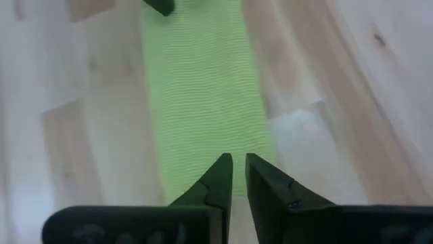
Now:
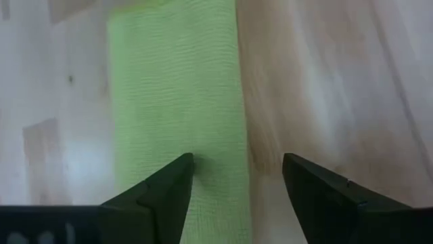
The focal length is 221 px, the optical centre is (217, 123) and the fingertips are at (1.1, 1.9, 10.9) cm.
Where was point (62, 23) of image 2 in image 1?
[83, 21]
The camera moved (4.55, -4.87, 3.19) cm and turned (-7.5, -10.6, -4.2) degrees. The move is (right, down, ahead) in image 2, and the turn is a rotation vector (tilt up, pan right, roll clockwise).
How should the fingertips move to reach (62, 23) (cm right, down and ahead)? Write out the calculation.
In image 1: (83, 21)
Lens distortion: small
Without the rotation = (83, 21) rotated by (7.5, 10.6, 4.2) degrees = (135, -14)
Disparity in x = 135 - 62 = 73 px
Pixels from centre = 135 - 217 = -82 px
Depth = (focal length · move right - pixels from centre · move ahead) / disparity = (221 · 4.55 - (-82) · 3.19) / 73 = (1005.55 - (-261.58)) / 73 = 1267.13 / 73 = 17.4 cm
Right of the camera ≈ -12.4 cm
Down from the camera ≈ -8.0 cm
From the fingertips = (right, down, depth) - fingertips = (-12.4, -8.0, 17.4) - (1.1, 1.9, 10.9) = (-13.5, -9.9, 6.5) cm
Between the fingers? no
